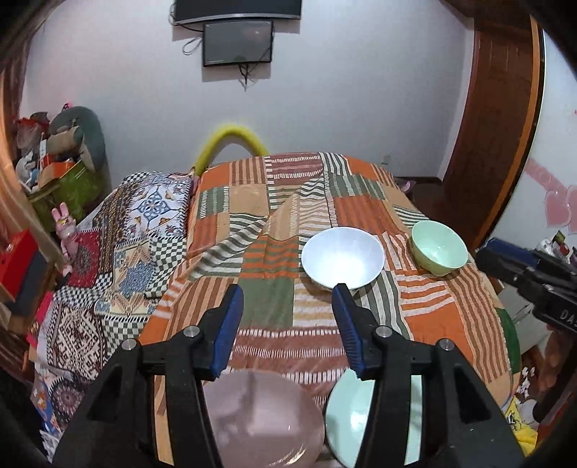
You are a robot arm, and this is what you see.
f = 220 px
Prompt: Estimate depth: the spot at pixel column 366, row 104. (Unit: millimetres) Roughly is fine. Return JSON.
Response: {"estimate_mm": 1338}

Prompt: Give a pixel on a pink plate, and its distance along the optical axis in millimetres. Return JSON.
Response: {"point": [263, 421], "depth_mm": 196}

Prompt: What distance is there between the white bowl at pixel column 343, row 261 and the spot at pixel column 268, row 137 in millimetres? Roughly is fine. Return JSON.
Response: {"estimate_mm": 1190}

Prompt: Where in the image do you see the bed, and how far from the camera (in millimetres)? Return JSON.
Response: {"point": [451, 324], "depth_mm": 277}

